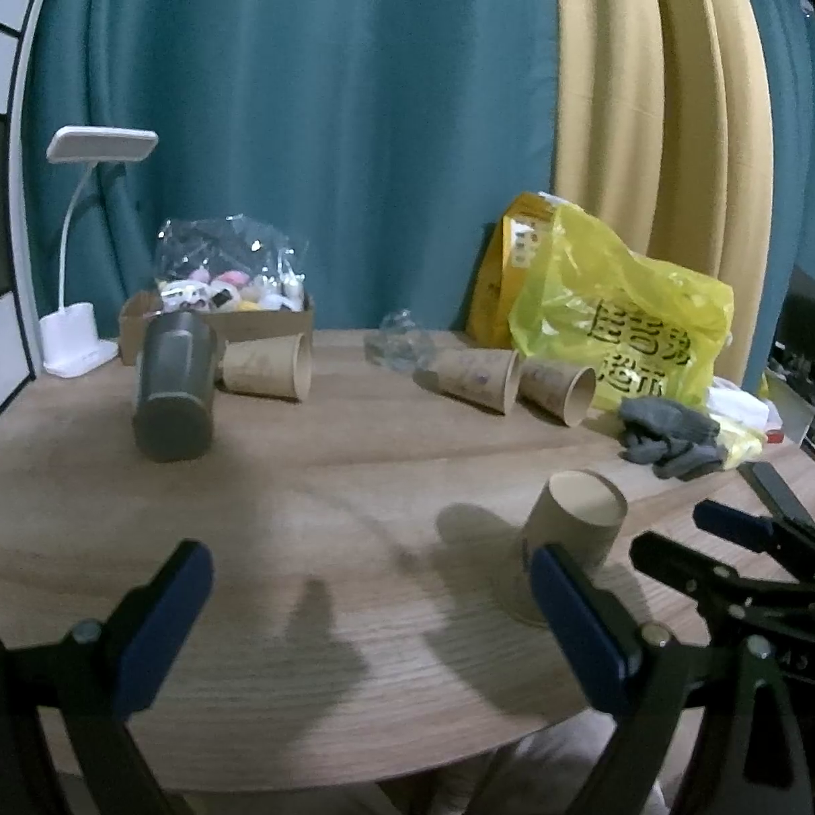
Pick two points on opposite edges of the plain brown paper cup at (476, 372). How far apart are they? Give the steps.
Real size ≈ 5.9 cm
Edge pixels: (475, 402), (477, 349)
Size in pixels = √((477 - 475)² + (402 - 349)²) = 53 px
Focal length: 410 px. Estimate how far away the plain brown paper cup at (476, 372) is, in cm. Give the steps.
Distance = focal length · real size / size in pixels = 410 · 5.9 / 53 = 45.6 cm
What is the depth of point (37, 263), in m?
0.43
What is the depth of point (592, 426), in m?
0.44
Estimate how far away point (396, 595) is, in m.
0.24
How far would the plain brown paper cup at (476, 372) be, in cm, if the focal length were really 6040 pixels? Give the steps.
Distance = focal length · real size / size in pixels = 6040 · 5.9 / 53 = 672.4 cm
